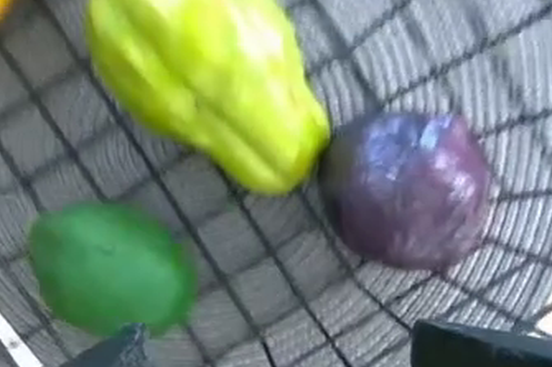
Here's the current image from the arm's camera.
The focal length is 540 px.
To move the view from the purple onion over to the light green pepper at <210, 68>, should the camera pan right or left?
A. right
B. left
B
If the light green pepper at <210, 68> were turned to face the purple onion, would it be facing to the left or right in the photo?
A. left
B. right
B
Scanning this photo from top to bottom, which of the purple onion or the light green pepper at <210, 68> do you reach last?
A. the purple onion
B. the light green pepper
A
